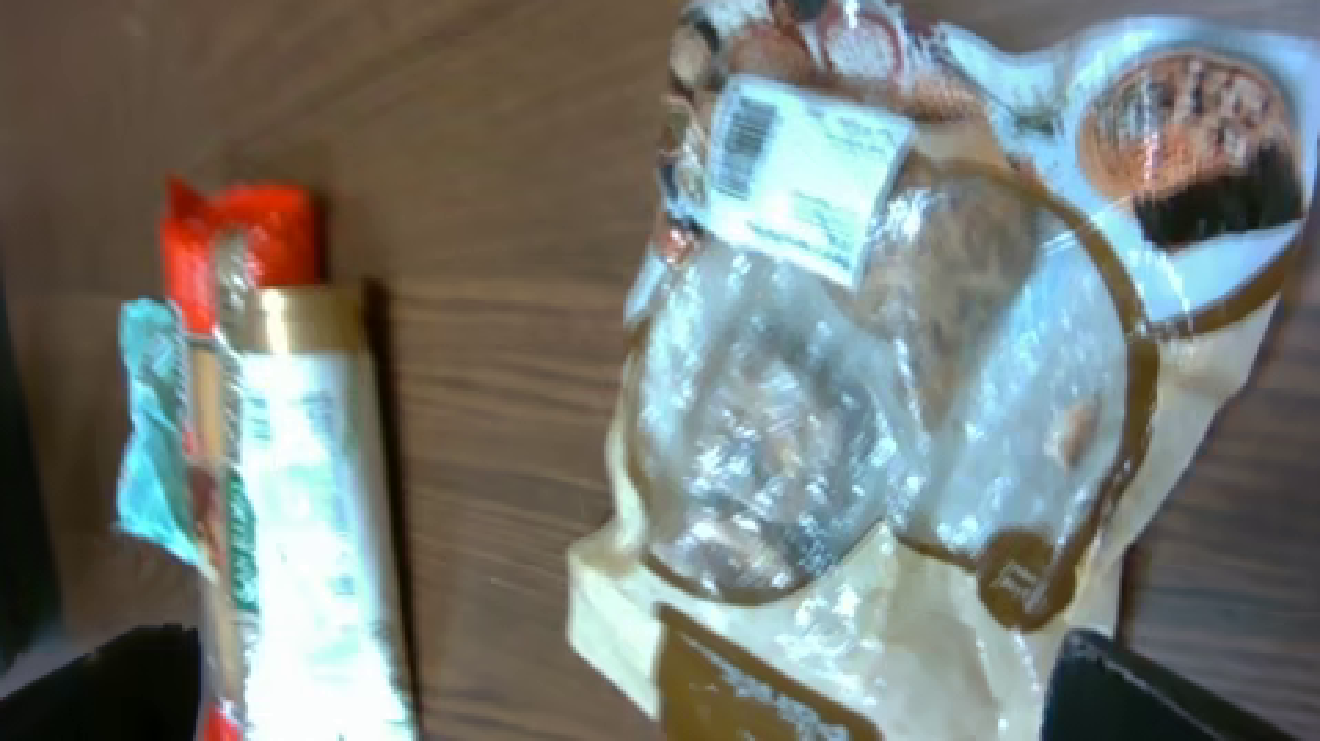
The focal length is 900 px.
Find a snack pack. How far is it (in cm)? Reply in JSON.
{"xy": [982, 230], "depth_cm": 19.0}
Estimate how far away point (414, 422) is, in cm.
36.3
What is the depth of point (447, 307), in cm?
34.1
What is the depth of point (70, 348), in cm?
58.2
